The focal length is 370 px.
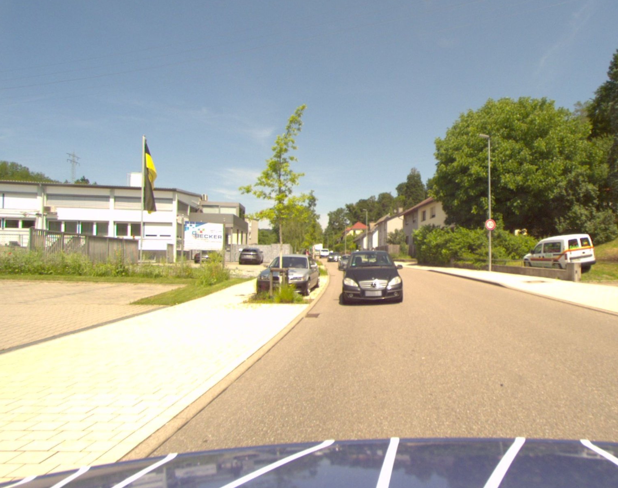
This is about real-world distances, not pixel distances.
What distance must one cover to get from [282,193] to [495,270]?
1372cm

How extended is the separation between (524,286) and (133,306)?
42.6 feet

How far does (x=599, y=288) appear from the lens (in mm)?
10865

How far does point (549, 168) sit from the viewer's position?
23249mm

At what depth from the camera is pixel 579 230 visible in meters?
24.1

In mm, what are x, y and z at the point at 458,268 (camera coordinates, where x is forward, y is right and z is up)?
(25011, 10888, -1739)

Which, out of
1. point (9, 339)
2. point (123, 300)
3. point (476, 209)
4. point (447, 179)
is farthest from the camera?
point (447, 179)

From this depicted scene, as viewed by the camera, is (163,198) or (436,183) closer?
(436,183)

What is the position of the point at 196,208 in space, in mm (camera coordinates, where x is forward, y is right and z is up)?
(44186, -11151, 3742)

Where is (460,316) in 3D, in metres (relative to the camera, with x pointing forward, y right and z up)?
(8.44, 3.77, -1.78)

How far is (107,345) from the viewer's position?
7437 millimetres

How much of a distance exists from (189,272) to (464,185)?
67.2 feet

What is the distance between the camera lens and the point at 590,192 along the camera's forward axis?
71.7 ft

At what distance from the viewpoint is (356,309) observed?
417 inches

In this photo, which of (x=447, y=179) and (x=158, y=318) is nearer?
(x=158, y=318)

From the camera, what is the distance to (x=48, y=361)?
655 cm

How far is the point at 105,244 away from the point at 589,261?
26738 millimetres

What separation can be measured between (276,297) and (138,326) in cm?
358

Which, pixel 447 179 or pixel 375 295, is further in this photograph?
pixel 447 179

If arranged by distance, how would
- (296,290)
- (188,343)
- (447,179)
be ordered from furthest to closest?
(447,179), (296,290), (188,343)

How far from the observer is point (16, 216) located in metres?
37.8

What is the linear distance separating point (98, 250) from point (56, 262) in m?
6.81

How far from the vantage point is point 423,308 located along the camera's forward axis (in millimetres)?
9876
